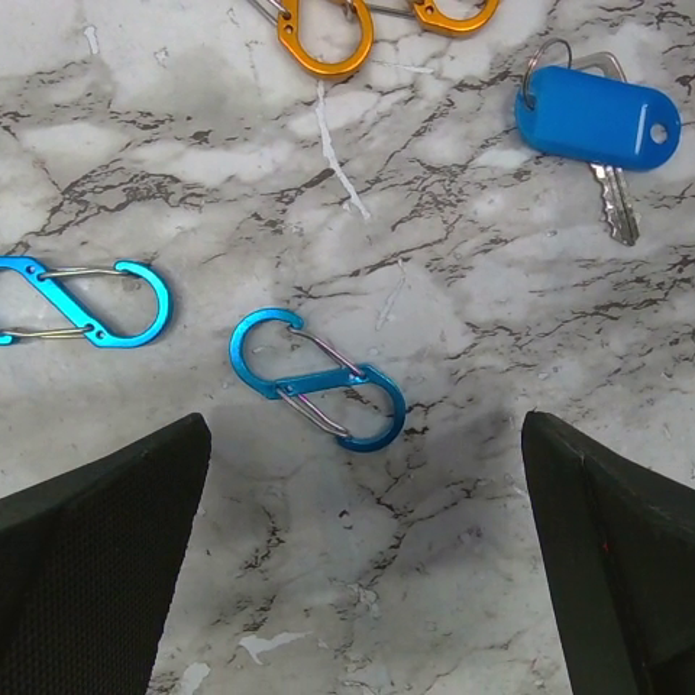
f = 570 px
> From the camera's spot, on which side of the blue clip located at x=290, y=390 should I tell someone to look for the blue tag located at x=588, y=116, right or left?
right
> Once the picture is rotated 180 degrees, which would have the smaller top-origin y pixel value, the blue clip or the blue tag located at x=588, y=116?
the blue clip
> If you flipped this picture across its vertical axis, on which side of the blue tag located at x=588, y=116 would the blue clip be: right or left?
right
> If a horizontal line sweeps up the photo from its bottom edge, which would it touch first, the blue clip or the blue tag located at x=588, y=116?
the blue clip
